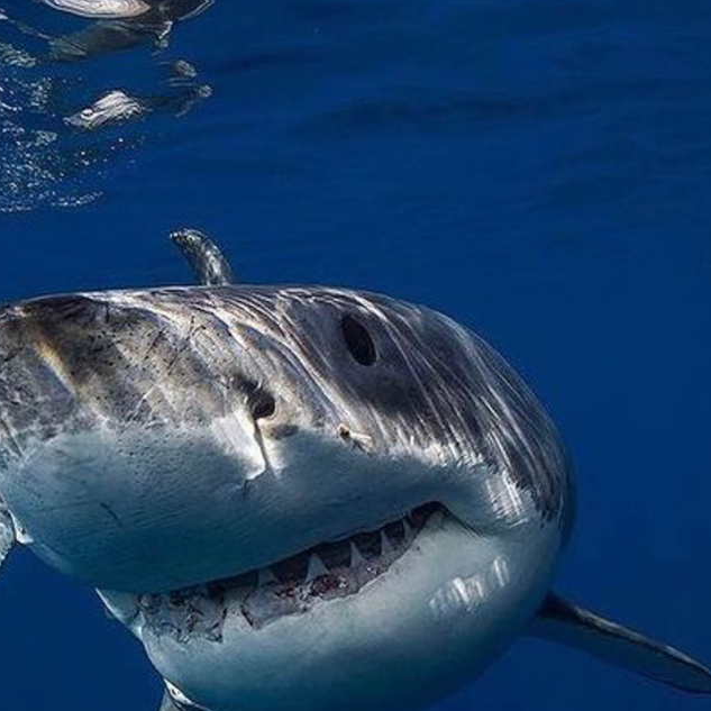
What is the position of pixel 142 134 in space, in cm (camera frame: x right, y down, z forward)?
(-298, -308, 1622)

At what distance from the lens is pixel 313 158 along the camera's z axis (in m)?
18.6

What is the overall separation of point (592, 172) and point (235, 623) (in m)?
20.1

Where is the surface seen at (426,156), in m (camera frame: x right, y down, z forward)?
(1.16, -3.25, 19.15)

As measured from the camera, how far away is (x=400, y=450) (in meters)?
2.54

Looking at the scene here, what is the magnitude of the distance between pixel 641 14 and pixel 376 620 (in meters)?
12.3

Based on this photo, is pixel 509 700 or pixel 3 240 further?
pixel 509 700

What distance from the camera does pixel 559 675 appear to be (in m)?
27.5

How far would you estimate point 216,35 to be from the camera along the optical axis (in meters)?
13.0

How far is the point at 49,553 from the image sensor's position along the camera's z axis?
2254mm

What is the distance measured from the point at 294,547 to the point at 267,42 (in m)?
11.7

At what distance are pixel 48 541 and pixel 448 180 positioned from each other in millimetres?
19344

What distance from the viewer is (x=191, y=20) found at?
12538 millimetres

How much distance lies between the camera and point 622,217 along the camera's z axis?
26923mm

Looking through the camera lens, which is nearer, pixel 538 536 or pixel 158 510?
pixel 158 510

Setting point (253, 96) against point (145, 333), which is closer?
point (145, 333)

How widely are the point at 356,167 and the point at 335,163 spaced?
54 centimetres

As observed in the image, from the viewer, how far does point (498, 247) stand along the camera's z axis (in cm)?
2947

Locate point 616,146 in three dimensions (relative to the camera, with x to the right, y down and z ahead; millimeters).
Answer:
(4438, -3548, 19964)

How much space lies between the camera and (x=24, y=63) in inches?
520

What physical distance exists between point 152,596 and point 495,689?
27.1 meters

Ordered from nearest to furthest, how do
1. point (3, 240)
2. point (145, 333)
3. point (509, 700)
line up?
point (145, 333)
point (3, 240)
point (509, 700)

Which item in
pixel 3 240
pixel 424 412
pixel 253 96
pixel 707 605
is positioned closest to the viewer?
pixel 424 412
